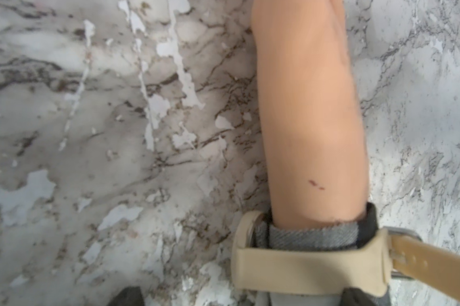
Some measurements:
claw alignment to the beige strap located at (264, 270): right: 1 centimeter, up: 1 centimeter
